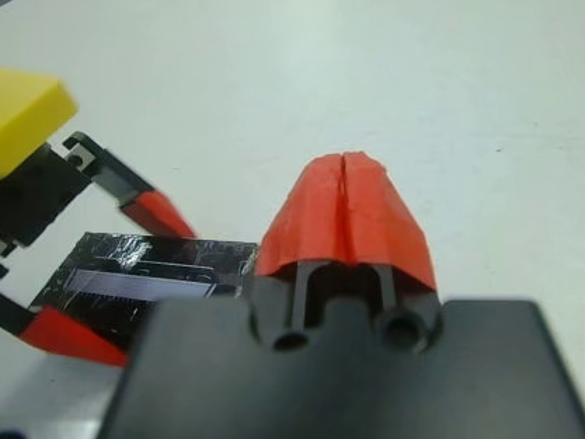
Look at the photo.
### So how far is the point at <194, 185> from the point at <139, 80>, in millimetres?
210 millimetres

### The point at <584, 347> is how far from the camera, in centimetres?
16.9 centimetres

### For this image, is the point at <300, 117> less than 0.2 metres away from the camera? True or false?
false

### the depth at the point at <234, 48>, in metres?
0.465 metres

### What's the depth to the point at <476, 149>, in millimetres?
269 millimetres

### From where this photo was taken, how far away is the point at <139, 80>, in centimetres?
45.4 centimetres

